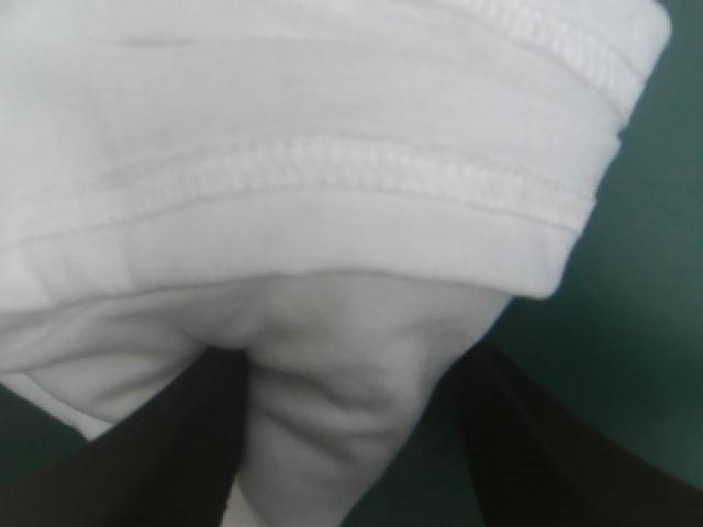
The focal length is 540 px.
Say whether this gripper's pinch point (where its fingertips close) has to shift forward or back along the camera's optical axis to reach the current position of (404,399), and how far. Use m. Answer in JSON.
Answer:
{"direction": "back", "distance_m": 0.025}

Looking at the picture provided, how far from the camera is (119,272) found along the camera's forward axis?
90mm

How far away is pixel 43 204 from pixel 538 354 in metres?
0.098

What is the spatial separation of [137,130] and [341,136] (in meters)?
0.035

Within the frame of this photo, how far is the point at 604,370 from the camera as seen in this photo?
0.365ft

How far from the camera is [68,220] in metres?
0.091

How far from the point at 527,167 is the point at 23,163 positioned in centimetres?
8.3

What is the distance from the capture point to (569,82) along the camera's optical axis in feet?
0.299

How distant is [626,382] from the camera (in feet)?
0.362

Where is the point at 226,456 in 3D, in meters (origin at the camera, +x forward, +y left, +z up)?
(0.105, 0.024, -0.042)

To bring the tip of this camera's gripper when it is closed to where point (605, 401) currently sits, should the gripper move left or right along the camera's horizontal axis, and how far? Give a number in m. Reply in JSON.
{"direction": "right", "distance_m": 0.051}

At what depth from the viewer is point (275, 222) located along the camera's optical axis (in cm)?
8.4

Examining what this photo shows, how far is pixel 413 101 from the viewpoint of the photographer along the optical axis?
8.8 centimetres

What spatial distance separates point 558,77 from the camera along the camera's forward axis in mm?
91

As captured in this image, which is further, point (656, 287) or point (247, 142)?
point (656, 287)

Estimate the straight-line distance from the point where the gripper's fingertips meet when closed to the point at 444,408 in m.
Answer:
0.022

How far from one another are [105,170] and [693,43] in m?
0.106

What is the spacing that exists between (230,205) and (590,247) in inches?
2.80

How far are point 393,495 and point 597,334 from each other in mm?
62

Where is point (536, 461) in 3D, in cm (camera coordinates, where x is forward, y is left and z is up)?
(8.1, -2.8, -3.3)

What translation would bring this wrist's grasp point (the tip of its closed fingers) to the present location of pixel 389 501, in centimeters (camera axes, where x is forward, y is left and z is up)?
(1.0, -0.8, -3.1)

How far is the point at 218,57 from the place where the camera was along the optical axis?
9.1 centimetres

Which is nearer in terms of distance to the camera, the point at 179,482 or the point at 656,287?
the point at 179,482

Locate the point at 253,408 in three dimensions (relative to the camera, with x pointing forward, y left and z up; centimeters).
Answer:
(11.1, 2.0, -3.5)
